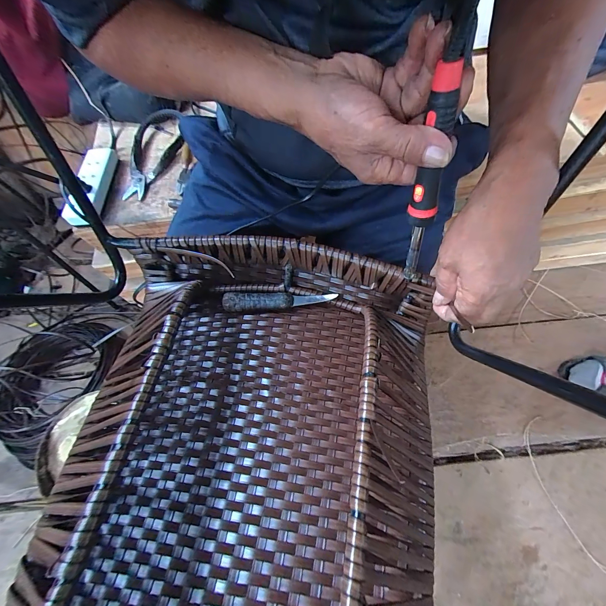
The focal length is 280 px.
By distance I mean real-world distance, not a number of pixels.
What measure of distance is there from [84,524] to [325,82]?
327 millimetres

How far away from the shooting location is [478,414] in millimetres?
594

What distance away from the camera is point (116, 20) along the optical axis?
8.56 inches

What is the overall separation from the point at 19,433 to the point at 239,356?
596 mm

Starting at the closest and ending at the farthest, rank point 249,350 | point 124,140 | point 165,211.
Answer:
point 249,350, point 165,211, point 124,140

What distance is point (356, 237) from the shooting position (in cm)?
37.6

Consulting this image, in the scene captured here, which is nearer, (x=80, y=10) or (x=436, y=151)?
(x=436, y=151)

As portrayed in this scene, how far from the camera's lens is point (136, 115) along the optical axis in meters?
0.574

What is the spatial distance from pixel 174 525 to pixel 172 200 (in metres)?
0.462

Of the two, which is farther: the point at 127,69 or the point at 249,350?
the point at 249,350

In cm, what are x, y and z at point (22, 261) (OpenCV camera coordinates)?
(-102.6, -15.3, 102.8)

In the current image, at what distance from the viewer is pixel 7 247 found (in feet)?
3.371

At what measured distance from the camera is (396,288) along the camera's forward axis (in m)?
0.341

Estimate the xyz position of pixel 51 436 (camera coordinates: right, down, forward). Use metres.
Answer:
(-0.397, 0.211, 0.445)

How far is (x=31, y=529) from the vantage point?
21.96 inches

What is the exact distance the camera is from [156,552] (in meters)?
0.227

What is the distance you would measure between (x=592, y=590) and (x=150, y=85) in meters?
0.943

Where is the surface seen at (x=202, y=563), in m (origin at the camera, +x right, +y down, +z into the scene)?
(-0.080, 0.206, 0.223)

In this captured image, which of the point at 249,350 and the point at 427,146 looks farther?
the point at 249,350

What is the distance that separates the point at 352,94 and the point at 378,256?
0.693 feet

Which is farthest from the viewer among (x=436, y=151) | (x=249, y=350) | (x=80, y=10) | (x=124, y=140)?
(x=124, y=140)

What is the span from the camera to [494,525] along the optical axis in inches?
20.37

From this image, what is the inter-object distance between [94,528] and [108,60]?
0.353 metres
